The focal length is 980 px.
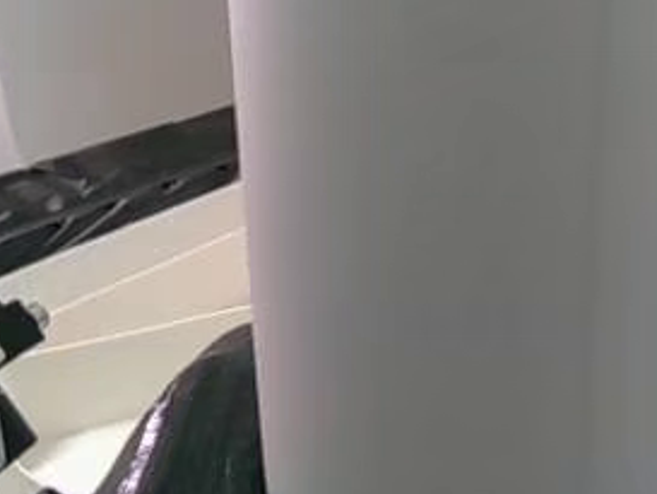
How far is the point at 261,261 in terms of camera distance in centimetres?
6.1

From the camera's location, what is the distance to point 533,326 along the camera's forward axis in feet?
0.174

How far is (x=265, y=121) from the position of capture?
5.9 centimetres

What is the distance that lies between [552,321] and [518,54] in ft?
0.049

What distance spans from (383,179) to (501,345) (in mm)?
11

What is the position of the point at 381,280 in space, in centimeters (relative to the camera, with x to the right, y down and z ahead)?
(0.3, 0.2, 5.5)

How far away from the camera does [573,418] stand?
53mm

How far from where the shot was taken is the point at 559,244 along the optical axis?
53 millimetres

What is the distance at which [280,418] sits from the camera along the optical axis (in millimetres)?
61

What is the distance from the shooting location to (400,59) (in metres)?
0.054

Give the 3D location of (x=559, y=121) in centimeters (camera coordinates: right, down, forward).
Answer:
(1.3, -0.7, 5.3)

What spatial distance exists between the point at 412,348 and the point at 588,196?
1.3 cm

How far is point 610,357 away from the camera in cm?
5.3

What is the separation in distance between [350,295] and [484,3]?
0.059 feet

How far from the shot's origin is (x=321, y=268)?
2.24 inches

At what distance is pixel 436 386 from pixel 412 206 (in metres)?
0.010

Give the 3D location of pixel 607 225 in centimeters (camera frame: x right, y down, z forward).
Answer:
(1.6, -0.1, 5.3)

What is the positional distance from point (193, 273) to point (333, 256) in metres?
0.306
